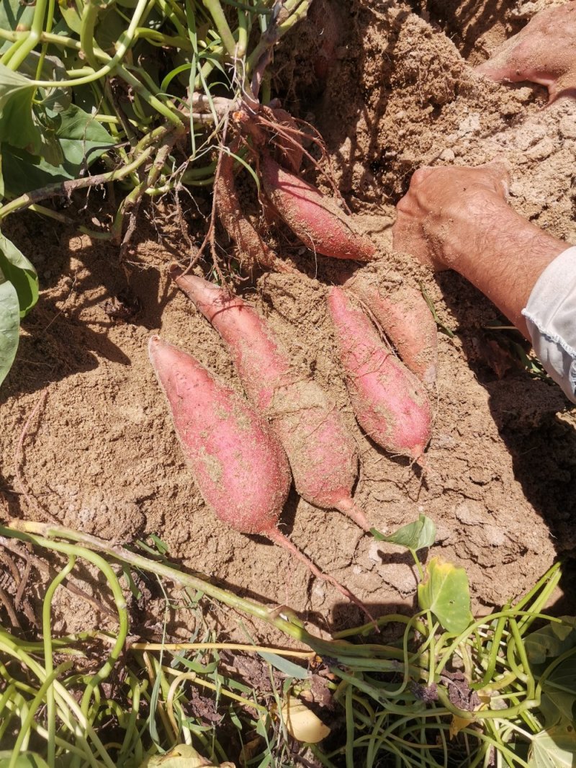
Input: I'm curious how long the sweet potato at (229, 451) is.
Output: 266 millimetres
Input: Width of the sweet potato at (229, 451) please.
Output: 64 millimetres
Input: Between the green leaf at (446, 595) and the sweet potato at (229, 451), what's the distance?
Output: 182 millimetres
